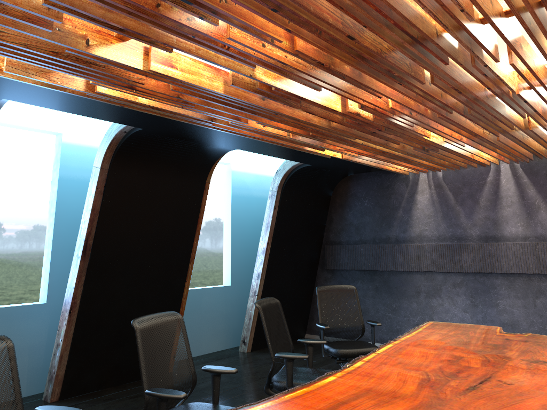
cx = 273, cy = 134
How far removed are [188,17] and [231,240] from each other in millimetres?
6563

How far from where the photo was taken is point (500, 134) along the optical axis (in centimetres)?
567

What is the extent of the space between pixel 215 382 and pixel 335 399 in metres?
1.16

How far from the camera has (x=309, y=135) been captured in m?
5.23

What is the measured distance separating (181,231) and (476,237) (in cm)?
457

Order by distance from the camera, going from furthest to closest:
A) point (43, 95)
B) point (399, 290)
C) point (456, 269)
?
point (399, 290), point (456, 269), point (43, 95)

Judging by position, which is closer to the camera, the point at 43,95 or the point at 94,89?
the point at 94,89

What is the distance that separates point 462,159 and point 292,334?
4520 millimetres

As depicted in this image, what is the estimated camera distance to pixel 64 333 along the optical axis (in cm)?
543

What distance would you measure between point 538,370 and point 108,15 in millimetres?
3755

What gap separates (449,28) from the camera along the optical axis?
105 inches

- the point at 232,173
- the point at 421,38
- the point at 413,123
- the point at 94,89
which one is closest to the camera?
the point at 421,38

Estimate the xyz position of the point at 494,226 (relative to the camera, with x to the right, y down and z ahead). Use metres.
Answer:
(3.42, 1.42, 7.26)

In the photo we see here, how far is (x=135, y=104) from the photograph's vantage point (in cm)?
401

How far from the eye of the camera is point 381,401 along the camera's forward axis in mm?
2744

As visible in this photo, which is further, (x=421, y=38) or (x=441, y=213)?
(x=441, y=213)

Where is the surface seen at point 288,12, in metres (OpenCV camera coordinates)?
(0.08, -0.66, 2.54)

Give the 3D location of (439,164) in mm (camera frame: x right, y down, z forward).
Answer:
(2556, 453, 7219)

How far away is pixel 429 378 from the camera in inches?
127

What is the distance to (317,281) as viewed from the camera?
29.9 ft

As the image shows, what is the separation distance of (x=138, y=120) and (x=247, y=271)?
15.8 feet

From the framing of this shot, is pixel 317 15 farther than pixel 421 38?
No

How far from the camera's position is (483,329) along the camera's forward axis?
5.06 m
